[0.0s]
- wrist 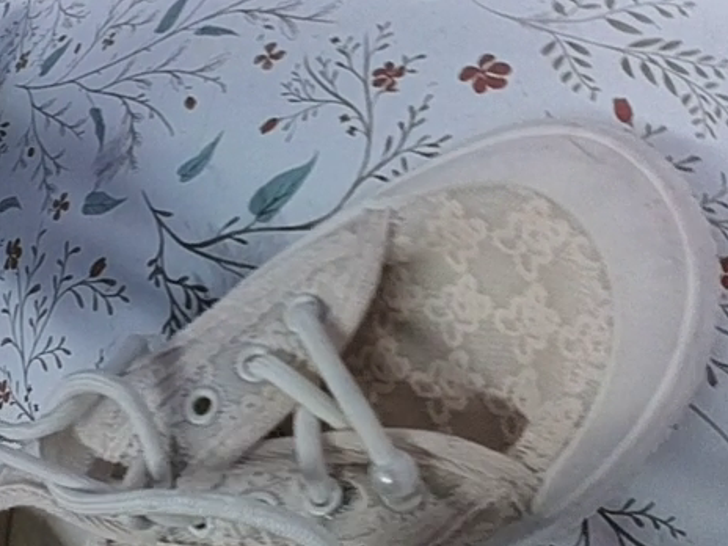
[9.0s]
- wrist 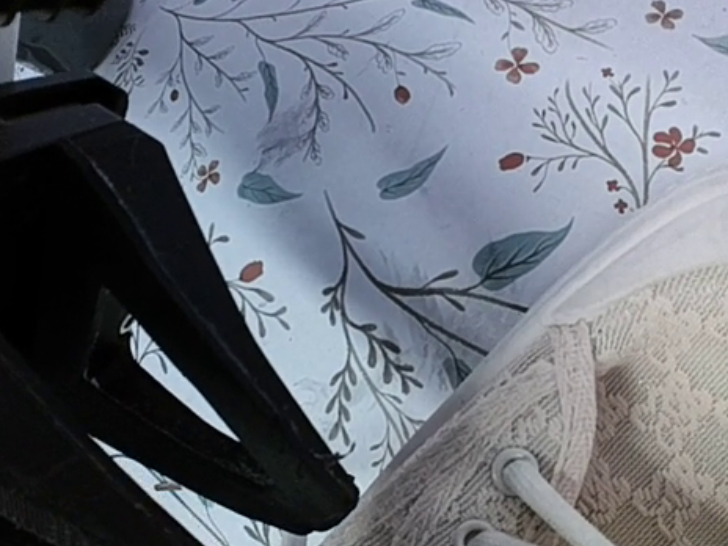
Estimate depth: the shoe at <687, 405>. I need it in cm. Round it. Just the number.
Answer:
9
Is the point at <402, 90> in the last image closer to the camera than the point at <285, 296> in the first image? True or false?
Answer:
False.
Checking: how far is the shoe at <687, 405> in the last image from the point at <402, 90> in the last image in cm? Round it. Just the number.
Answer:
14
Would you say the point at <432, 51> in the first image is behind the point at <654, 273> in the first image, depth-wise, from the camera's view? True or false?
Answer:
True.
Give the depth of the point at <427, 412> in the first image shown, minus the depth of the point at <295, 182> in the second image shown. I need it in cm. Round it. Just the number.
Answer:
-8
